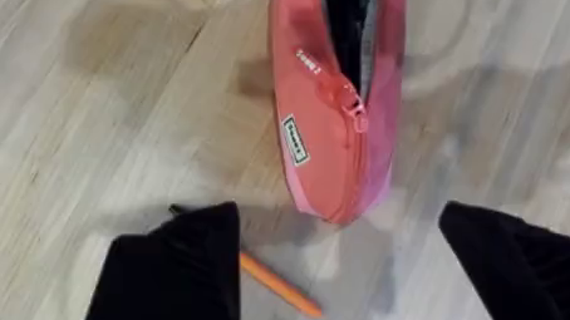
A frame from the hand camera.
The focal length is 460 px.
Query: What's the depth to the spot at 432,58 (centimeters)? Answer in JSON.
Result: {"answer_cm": 42.6}
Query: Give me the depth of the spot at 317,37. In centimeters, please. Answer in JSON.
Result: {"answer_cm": 32.4}
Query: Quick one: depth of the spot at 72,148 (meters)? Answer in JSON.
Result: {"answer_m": 0.359}
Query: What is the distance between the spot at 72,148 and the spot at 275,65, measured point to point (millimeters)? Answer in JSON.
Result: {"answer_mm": 177}
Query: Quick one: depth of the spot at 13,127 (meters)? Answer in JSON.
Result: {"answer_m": 0.355}
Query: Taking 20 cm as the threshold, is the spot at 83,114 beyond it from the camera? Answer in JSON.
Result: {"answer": true}
